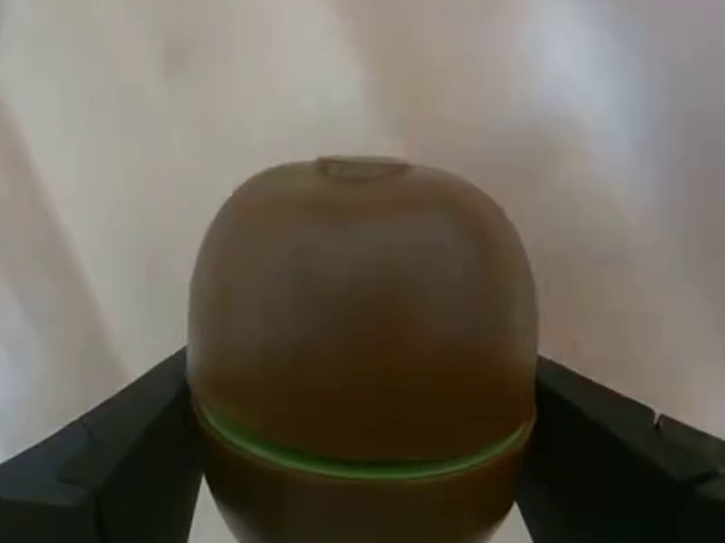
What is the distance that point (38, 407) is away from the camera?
152 mm

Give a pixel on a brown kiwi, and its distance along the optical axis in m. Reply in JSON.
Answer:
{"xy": [360, 342], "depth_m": 0.070}

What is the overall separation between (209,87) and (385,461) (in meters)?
0.100

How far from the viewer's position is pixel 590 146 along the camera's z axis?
0.129 metres

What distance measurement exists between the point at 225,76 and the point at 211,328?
0.260 feet

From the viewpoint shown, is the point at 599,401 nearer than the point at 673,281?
Yes

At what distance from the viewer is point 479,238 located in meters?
0.076

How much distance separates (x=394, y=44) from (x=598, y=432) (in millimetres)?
91

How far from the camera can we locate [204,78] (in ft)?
0.444

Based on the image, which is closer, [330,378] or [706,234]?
[330,378]

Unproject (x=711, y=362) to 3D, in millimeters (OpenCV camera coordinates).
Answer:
(73, 19, 133)

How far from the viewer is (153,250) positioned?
142mm

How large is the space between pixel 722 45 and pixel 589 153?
0.031m

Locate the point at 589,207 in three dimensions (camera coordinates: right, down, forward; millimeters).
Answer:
(48, -14, 131)

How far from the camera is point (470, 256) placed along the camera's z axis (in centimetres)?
7.4

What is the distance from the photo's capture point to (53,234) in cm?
14.5

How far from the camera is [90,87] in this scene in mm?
138

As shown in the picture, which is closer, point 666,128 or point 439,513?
point 439,513
